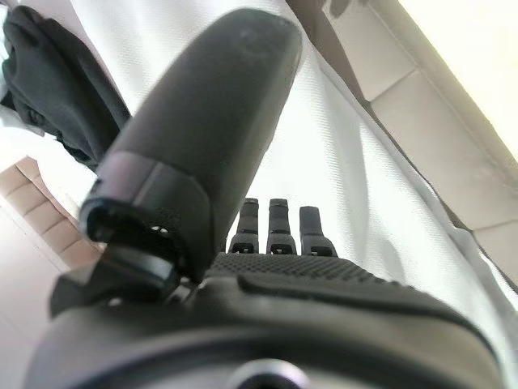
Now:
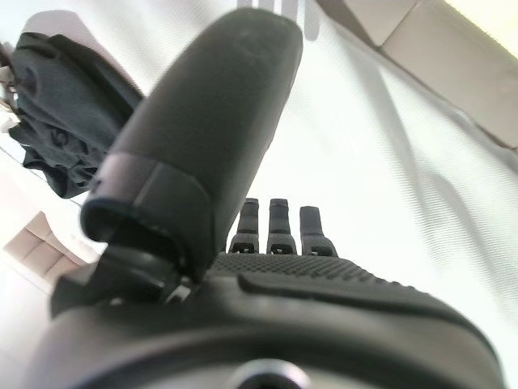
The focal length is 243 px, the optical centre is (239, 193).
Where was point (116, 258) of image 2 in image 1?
on the gripper
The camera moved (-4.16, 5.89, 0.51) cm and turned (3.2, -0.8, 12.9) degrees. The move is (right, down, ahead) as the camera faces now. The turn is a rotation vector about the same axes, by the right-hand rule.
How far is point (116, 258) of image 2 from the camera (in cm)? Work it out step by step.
In image 1: it moves with the camera, so can't triangulate
Estimated depth ~ 5.2 cm
